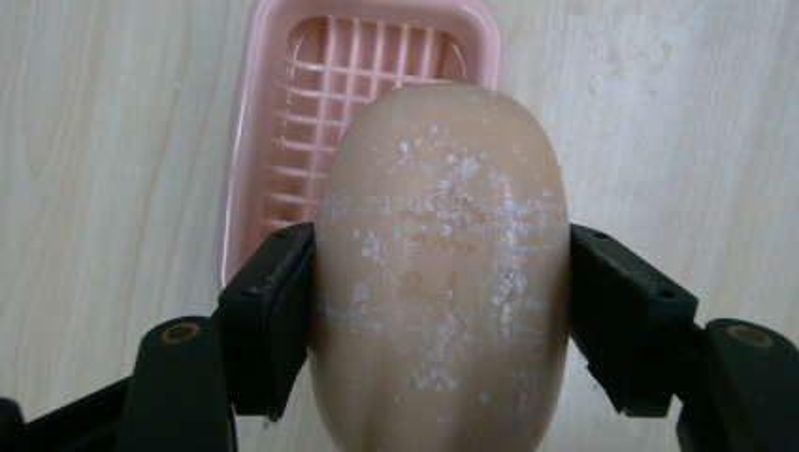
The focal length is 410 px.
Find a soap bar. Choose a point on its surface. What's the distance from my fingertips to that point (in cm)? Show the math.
Where the fingertips would meet: pixel (434, 253), depth ≈ 11.4 cm
Soap bar: pixel (440, 324), depth ≈ 7.4 cm
Ahead = object depth − fingertip depth = 7.4 − 11.4 = -4.0 cm
Right of the fingertips ≈ -0.2 cm
Down from the fingertips ≈ 1.0 cm
Distance = √(ahead² + right² + down²) = √((-4.0)² + (-0.2)² + 1.0²) = 4.1 cm
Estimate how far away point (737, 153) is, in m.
0.162
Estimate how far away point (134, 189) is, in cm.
16.9
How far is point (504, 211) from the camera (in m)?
0.076
